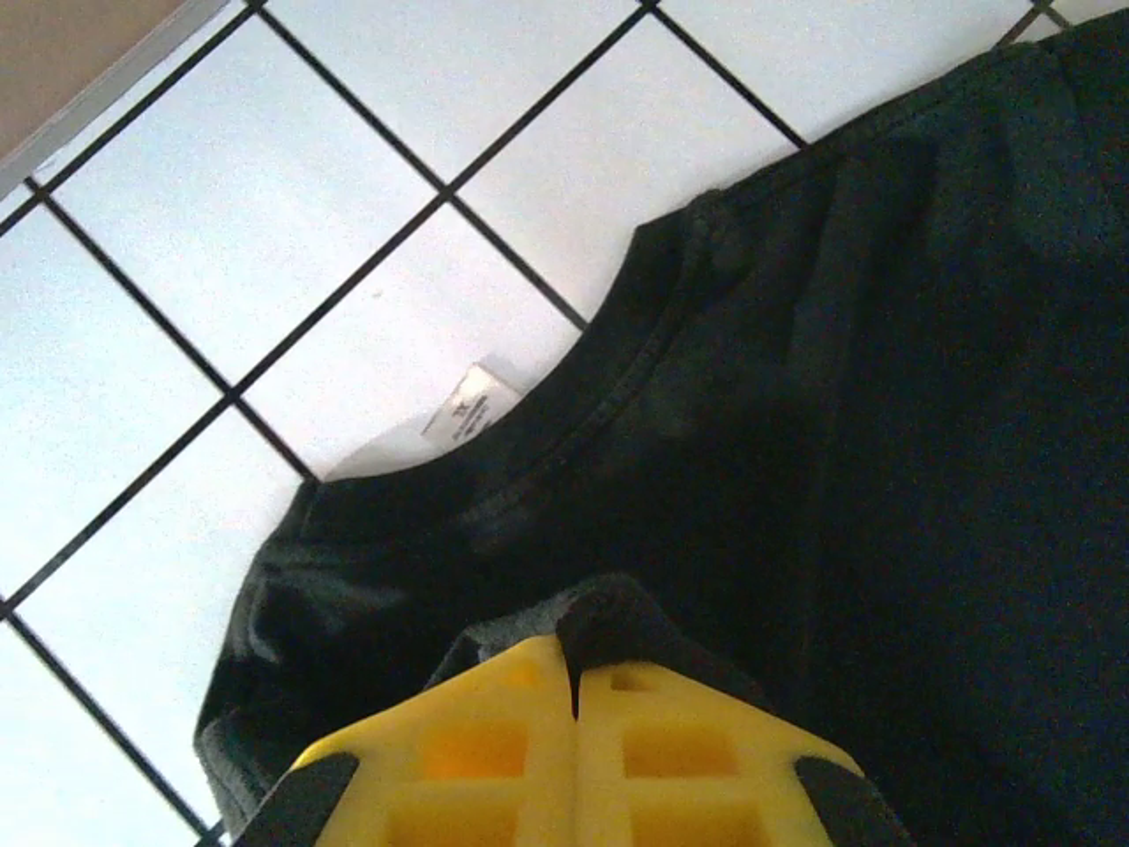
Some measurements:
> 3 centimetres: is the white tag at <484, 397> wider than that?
no
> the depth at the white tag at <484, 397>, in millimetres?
The depth is 234 millimetres.
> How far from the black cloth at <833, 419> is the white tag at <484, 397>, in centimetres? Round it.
Roughly 11 centimetres.
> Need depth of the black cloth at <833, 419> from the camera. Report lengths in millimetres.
It's about 225 millimetres away.
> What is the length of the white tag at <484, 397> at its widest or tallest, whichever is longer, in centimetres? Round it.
Best guess, 3 centimetres.
